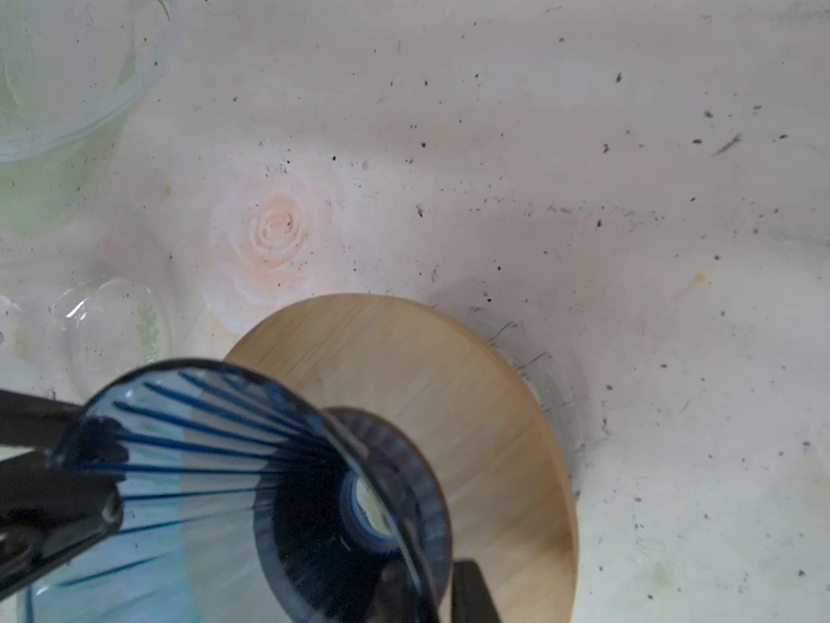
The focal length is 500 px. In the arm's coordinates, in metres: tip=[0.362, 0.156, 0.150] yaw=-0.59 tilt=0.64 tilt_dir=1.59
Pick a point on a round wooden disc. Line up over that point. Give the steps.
Round wooden disc: at (367, 352)
Spot straight below the gripper: (475, 528)
Error right in the image ≈ -0.030 m
Error up in the image ≈ 0.040 m
Image right, in the arm's axes = (cos(yaw), sin(yaw)) = (cos(-0.59), sin(-0.59)) = (0.831, -0.556)
Image up, in the arm's axes = (-sin(yaw), cos(yaw)) = (0.556, 0.831)
Move = error right × image right + error up × image up = -0.030 × (0.831, -0.556) + 0.040 × (0.556, 0.831) = (-0.003, 0.050) m
Target = tip + move = (0.362, 0.156) + (-0.003, 0.050) = (0.359, 0.206) m
Length of the move = √((-0.003)² + 0.050²) = 0.050 m
Lined up before moving (within 0.02 m)? 0.050 ≥ 0.02, so no
